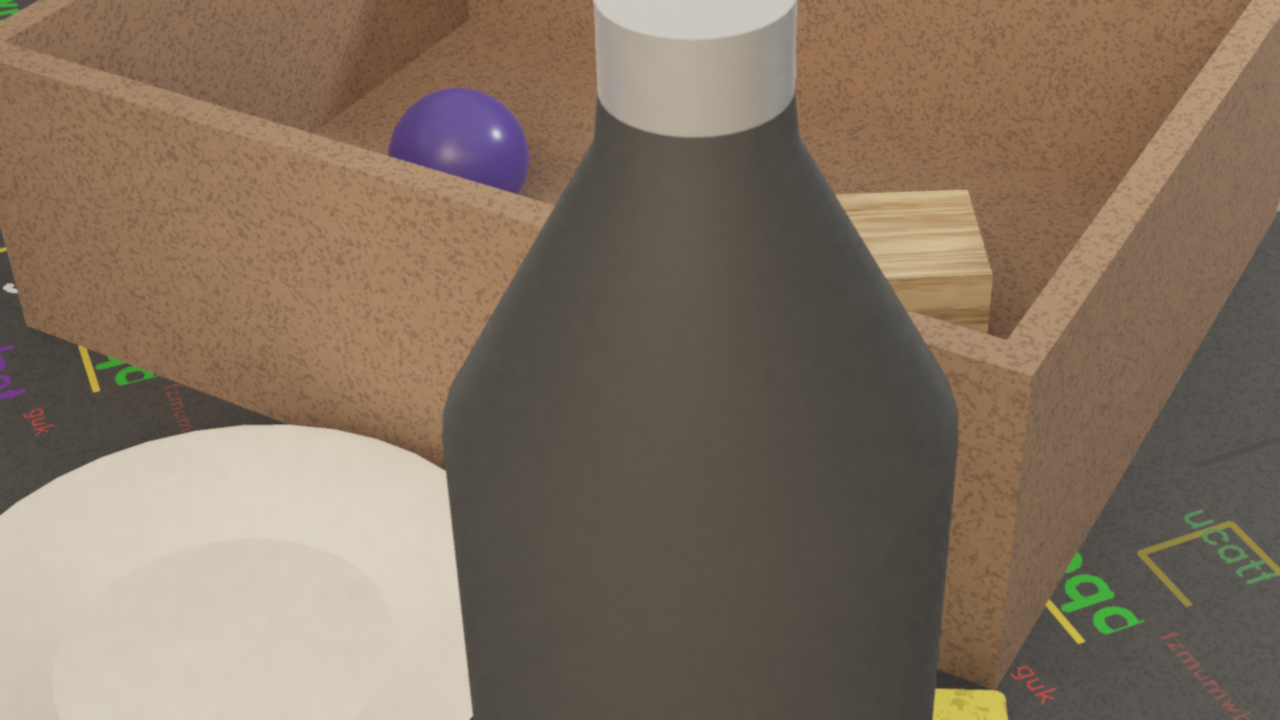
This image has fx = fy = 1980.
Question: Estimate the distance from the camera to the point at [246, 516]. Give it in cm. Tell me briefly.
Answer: Estimated at 66.1 cm.

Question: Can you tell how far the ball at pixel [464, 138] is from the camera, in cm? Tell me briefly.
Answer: Roughly 76.9 cm from the viewpoint.

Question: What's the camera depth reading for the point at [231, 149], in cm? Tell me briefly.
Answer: Approximately 64.6 cm.

